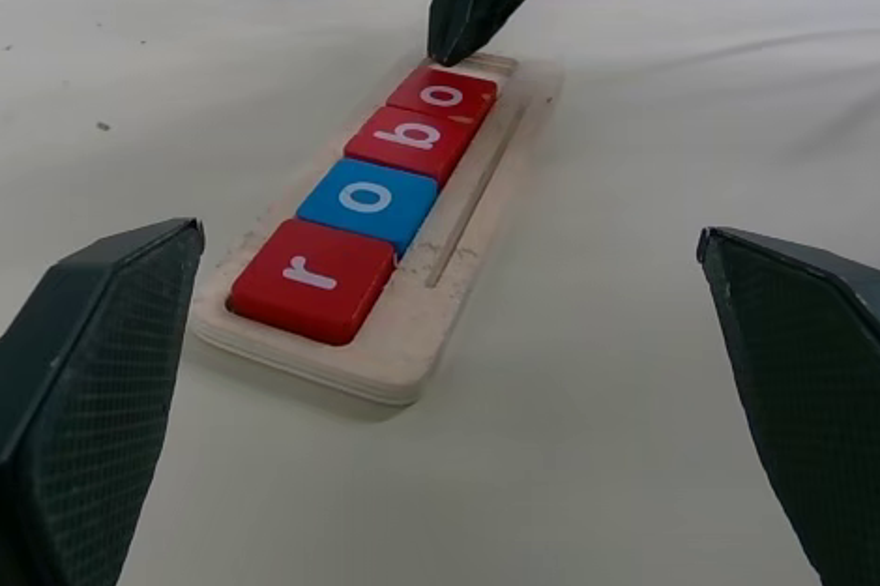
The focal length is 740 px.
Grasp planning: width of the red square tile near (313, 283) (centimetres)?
about 3.3 centimetres
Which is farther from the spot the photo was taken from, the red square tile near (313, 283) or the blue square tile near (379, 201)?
the blue square tile
